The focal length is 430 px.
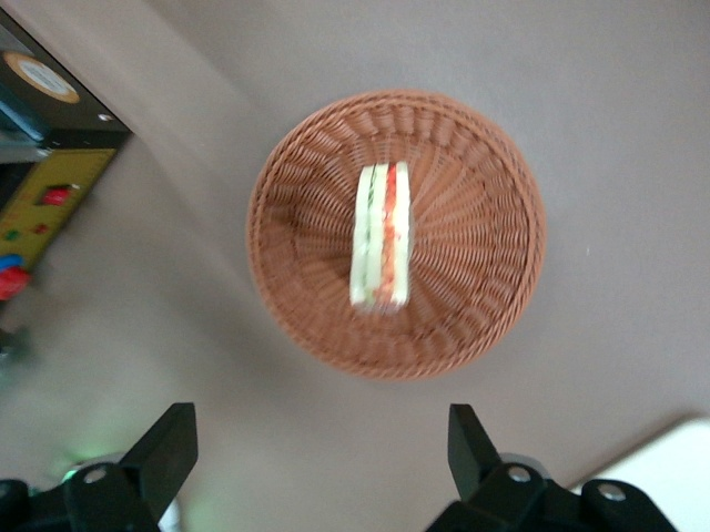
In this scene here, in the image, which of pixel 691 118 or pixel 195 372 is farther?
pixel 195 372

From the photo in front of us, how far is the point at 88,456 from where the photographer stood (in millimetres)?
607

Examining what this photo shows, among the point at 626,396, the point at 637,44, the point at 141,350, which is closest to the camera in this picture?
the point at 637,44

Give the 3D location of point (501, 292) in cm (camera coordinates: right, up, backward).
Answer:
(14.9, -2.1, -44.6)

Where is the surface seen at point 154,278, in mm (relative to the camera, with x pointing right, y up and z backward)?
(-246, -8, -519)

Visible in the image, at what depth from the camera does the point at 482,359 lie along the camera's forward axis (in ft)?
1.67

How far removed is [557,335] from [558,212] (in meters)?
0.14

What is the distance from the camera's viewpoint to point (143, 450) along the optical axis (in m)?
0.12

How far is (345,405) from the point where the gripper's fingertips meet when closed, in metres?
0.40

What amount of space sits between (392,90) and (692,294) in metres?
0.39

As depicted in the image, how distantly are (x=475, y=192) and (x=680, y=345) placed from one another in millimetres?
294

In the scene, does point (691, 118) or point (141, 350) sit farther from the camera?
point (141, 350)

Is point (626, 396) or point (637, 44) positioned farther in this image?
point (626, 396)

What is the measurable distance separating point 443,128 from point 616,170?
18.7 cm

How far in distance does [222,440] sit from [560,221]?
503 mm

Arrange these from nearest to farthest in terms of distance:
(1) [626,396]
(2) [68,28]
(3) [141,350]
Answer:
(2) [68,28]
(1) [626,396]
(3) [141,350]

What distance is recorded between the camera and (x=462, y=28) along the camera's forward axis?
41.1cm

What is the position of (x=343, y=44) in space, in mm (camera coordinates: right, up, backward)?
(-15, 226, -426)

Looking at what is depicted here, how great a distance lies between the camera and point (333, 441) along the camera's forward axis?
0.56m

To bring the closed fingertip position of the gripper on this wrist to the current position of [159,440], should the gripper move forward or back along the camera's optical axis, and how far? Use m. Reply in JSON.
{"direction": "back", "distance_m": 0.043}

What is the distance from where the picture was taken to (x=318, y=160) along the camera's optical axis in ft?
1.45

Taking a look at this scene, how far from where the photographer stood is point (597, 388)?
1.655ft

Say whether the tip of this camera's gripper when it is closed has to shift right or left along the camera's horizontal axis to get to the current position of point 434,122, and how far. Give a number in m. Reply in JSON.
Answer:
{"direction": "right", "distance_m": 0.084}

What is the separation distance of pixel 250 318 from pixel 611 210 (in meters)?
0.42

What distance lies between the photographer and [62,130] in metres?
0.37

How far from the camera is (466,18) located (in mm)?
409

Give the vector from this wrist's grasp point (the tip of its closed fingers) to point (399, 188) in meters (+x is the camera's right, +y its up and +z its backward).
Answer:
(0.052, 0.131, -0.246)
